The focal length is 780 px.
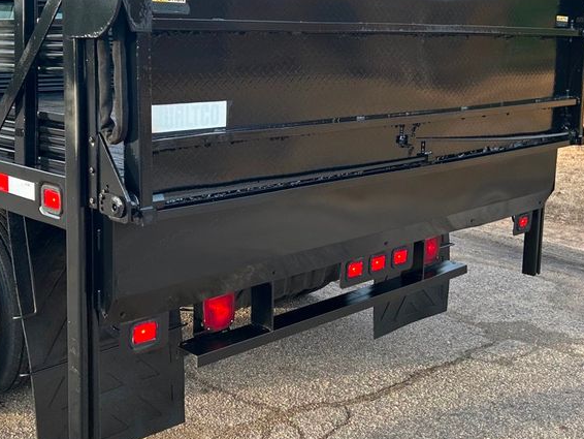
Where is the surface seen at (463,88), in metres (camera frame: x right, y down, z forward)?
(0.75, -0.58, 3.49)

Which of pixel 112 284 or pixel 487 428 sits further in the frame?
pixel 487 428

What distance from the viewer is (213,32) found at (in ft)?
8.06

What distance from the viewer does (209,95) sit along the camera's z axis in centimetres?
249

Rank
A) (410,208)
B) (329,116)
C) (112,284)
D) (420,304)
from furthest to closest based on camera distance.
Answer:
1. (420,304)
2. (410,208)
3. (329,116)
4. (112,284)

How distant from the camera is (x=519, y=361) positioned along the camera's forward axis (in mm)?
4304

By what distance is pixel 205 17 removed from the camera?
241 cm

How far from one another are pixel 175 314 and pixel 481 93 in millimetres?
1756

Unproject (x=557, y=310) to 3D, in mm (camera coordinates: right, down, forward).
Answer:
(1645, 555, 5106)

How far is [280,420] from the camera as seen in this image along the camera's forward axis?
3550 millimetres

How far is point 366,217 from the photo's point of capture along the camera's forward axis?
3.26 m

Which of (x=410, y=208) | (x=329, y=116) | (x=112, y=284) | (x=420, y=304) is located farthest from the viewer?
(x=420, y=304)

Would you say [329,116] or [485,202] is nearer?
[329,116]

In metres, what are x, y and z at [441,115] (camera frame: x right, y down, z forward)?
(0.63, -0.45, 3.38)

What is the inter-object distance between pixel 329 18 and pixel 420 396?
1932 mm

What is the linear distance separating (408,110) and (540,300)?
250 cm

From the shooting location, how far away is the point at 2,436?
3281mm

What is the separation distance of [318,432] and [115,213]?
1.62 m

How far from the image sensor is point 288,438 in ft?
11.2

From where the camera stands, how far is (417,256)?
3773 millimetres

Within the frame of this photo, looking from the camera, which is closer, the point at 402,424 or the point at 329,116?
the point at 329,116

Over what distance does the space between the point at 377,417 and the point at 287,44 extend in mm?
1796

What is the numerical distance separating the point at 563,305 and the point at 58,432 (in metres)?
3.56
